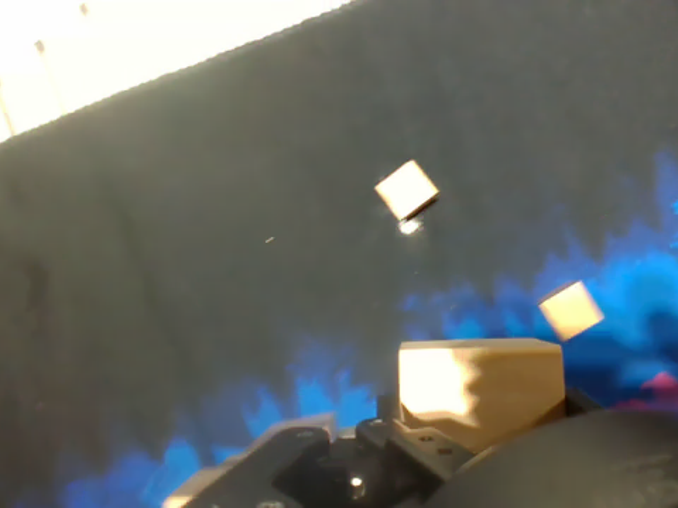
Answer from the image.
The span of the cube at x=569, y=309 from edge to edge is 32mm.
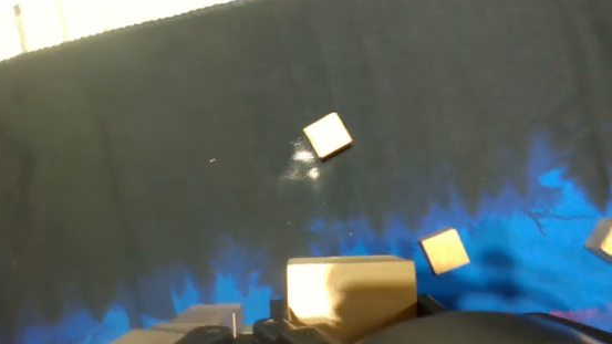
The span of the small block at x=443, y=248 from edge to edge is 31mm.
